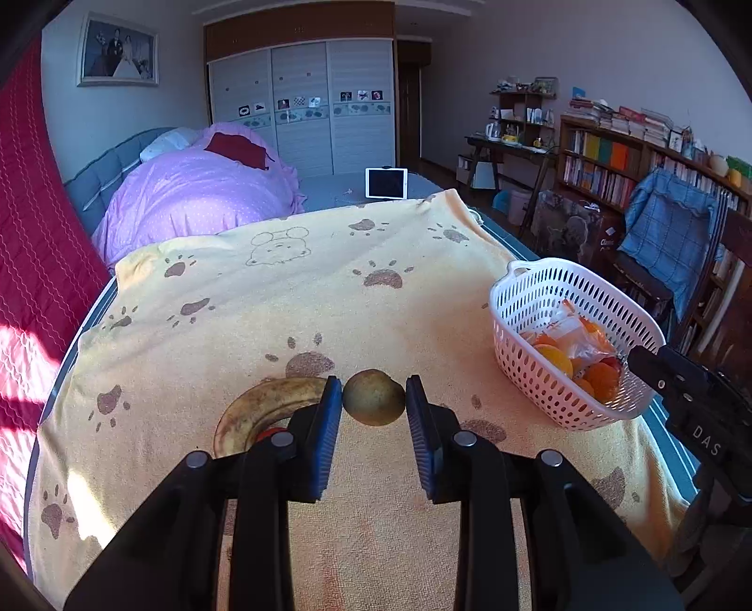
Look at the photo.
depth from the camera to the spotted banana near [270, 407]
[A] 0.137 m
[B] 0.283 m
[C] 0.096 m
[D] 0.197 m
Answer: [D]
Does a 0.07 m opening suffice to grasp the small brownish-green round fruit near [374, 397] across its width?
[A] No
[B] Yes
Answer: [B]
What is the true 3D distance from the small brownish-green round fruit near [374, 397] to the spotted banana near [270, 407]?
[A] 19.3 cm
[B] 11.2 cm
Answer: [B]
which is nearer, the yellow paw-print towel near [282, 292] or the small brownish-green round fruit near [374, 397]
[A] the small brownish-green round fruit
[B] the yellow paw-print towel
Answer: [A]
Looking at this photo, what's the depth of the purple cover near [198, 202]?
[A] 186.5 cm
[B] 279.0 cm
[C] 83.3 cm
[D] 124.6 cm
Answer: [C]
